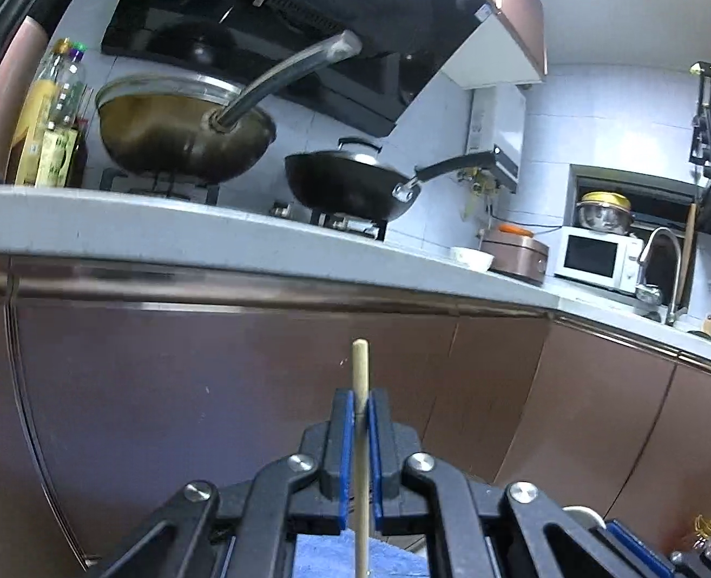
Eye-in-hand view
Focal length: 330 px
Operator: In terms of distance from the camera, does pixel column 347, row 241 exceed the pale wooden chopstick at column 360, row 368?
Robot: Yes.
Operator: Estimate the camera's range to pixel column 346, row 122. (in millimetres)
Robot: Roughly 919 millimetres from the viewpoint.
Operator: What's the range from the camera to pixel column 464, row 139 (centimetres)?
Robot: The depth is 134.3 centimetres.
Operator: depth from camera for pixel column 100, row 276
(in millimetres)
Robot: 194 millimetres from the camera.
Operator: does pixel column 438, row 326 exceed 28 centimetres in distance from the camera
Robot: Yes.
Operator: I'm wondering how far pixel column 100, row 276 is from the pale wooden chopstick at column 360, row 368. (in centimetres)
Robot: Best guess: 20.7 centimetres.
